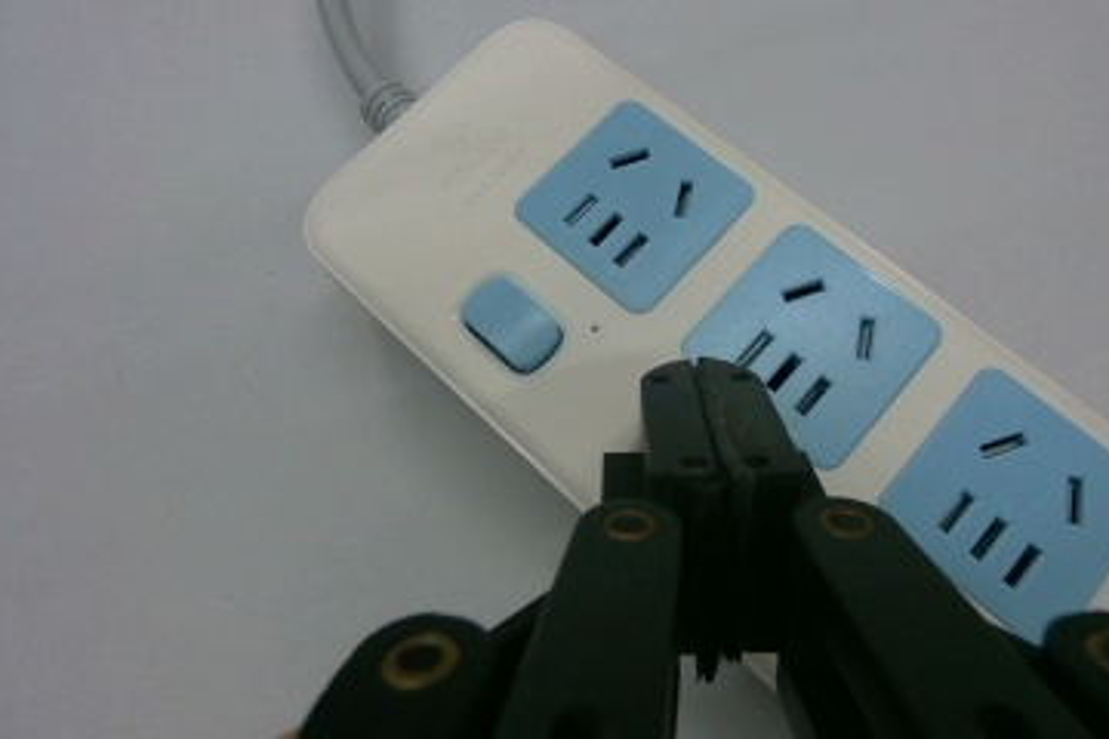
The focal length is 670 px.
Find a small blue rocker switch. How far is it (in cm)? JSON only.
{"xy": [512, 321], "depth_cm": 11.9}
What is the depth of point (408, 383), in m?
0.149
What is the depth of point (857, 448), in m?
0.112
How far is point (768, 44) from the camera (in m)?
0.172
